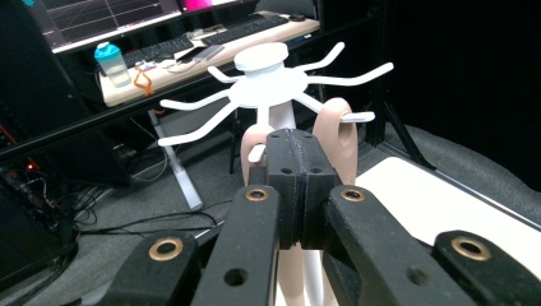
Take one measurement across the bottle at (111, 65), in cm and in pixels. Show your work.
Real size ≈ 8.5 cm
Edges: (103, 71), (121, 59)
Apparent size = √((121 − 103)² + (71 − 59)²) = 22 px
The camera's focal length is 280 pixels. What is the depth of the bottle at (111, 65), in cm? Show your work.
Depth = focal length × real size / apparent size = 280 × 8.5 / 22 = 108.2 cm
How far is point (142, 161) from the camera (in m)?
1.98
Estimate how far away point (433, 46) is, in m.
1.28
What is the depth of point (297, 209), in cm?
9.2
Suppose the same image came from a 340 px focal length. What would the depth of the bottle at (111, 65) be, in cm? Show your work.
Depth = focal length × real size / apparent size = 340 × 8.5 / 22 = 131.4 cm
